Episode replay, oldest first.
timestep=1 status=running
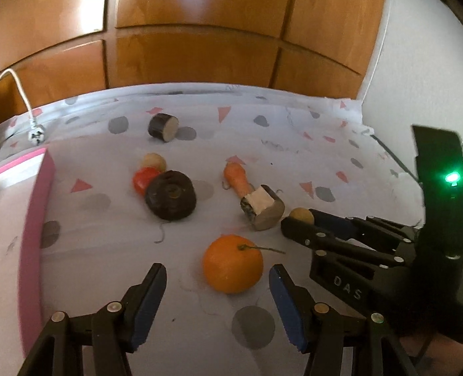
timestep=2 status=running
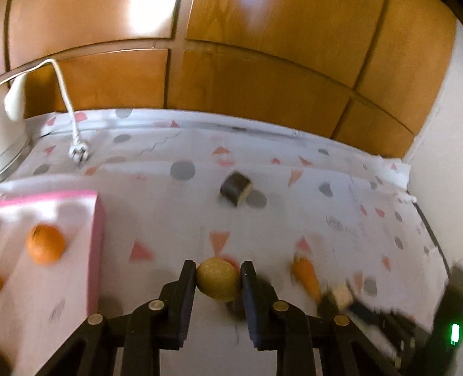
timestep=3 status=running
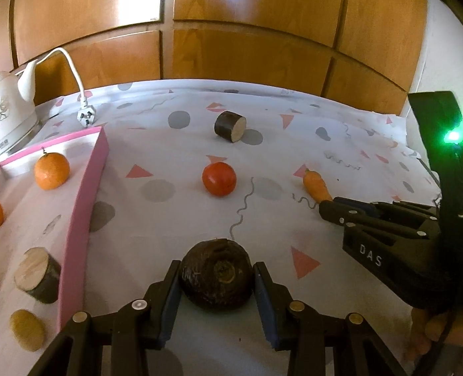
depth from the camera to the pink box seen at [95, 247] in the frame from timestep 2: 0.14 m.
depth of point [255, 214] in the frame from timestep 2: 0.24 m.
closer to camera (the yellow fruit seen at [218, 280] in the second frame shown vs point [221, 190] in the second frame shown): The yellow fruit seen at [218, 280] in the second frame shown.
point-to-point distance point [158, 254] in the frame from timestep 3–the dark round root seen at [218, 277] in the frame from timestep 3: 0.05 m.
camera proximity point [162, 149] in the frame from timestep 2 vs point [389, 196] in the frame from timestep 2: Point [162, 149] in the frame from timestep 2.
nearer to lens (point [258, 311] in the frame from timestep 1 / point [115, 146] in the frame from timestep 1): Point [258, 311] in the frame from timestep 1.
